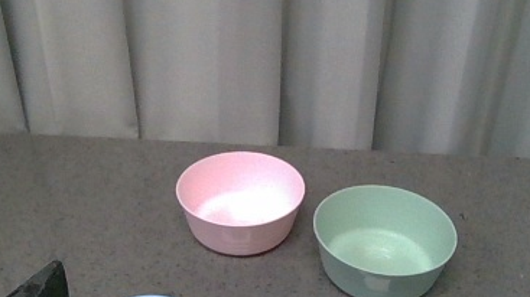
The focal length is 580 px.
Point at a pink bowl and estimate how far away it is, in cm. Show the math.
Location: (239, 198)
Edge pixels: (179, 203), (301, 203)
Size in the image = 301 - 179 = 122 px
Actual size ≈ 11.4 cm
Distance = focal length * actual size / size in the image = 580 * 11.4 / 122 = 54.2 cm
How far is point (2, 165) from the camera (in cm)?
65.3
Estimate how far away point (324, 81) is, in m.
0.66
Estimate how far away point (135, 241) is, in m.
0.54
